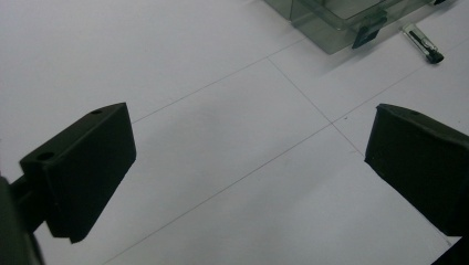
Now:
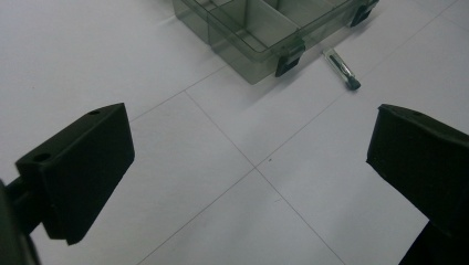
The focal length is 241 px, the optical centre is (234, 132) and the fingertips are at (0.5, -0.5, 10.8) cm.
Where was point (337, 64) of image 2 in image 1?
[417, 39]
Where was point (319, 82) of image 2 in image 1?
[396, 55]
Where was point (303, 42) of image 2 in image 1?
[385, 13]
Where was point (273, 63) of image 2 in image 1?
[353, 34]
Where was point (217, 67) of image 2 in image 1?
[296, 40]
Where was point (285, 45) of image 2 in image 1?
[368, 15]
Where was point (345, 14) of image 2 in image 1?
out of view
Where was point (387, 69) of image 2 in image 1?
out of view
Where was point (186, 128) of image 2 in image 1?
[268, 87]
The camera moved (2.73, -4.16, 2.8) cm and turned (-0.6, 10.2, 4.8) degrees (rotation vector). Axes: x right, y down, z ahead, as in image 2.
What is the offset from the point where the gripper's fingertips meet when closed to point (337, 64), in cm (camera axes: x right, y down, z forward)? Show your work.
In image 1: (417, 39)
Lens distortion: small
Corrected for the turn = (417, 39) rotated by (0.6, -10.2, -4.8) degrees = (350, 34)
Shift in y = 34 - 64 = -30 px
Pixels from centre = 34 - 132 = -98 px
Depth = (focal length · move down - pixels from centre · move ahead) / shift = (241 · (-4.16) - (-98) · 2.8) / (-30) = (-1002.56 - (-274.4)) / (-30) = -728.16 / (-30) = 24.3 cm
Right of the camera = (x - centre x) · depth / focal length = (337 - 234) · 24.3 / 241 = 10.4 cm
Down from the camera = (y - centre y) · depth / focal length = (64 - 132) · 24.3 / 241 = -6.9 cm
From the fingertips = (right, down, depth) - fingertips = (10.4, -6.9, 24.3) - (0.5, -0.5, 10.8) = (9.9, -6.4, 13.5) cm
If I closed now, would that point be between the fingertips? no
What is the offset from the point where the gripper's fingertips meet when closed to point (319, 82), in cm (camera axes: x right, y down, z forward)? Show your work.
In image 1: (396, 55)
Lens distortion: small
Corrected for the turn = (396, 55) rotated by (0.6, -10.2, -4.8) degrees = (334, 49)
Shift in y = 49 - 82 = -33 px
Pixels from centre = 49 - 132 = -83 px
Depth = (focal length · move down - pixels from centre · move ahead) / shift = (241 · (-4.16) - (-83) · 2.8) / (-33) = (-1002.56 - (-232.4)) / (-33) = -770.16 / (-33) = 23.3 cm
Right of the camera = (x - centre x) · depth / focal length = (319 - 234) · 23.3 / 241 = 8.2 cm
Down from the camera = (y - centre y) · depth / focal length = (82 - 132) · 23.3 / 241 = -4.8 cm
From the fingertips = (right, down, depth) - fingertips = (8.2, -4.8, 23.3) - (0.5, -0.5, 10.8) = (7.7, -4.3, 12.5) cm
If I closed now, would that point be between the fingertips? no
